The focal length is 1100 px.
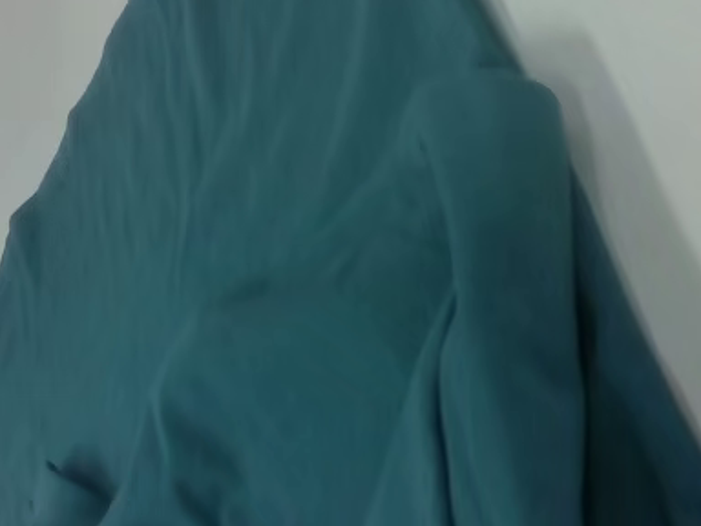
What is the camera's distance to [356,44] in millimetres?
344

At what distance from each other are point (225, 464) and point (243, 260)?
0.07 metres

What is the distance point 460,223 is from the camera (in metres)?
0.27

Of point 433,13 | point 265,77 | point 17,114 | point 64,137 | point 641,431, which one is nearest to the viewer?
point 641,431

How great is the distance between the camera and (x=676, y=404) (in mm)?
232

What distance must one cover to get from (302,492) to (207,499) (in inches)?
2.23

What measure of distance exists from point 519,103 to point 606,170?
28 millimetres

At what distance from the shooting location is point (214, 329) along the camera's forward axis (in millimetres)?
390

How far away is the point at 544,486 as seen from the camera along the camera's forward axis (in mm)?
237

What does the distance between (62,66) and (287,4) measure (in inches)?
10.40

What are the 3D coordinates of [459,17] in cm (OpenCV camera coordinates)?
(3.0, -6.8, 30.8)

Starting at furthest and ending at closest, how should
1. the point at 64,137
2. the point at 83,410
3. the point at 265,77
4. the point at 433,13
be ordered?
the point at 64,137 > the point at 83,410 > the point at 265,77 > the point at 433,13

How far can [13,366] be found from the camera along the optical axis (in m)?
0.60

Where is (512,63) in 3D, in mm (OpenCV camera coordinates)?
(43, -53, 294)

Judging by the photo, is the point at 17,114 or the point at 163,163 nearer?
the point at 163,163

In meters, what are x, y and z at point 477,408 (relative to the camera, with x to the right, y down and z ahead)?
(0.029, 0.033, 0.251)

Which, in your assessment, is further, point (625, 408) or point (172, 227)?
point (172, 227)

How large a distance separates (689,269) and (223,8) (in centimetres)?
25.5

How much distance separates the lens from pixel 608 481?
0.774ft

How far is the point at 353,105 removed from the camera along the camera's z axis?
341mm

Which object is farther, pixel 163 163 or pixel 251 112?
pixel 163 163

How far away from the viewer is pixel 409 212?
1.001ft

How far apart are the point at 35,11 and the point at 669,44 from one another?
517 mm
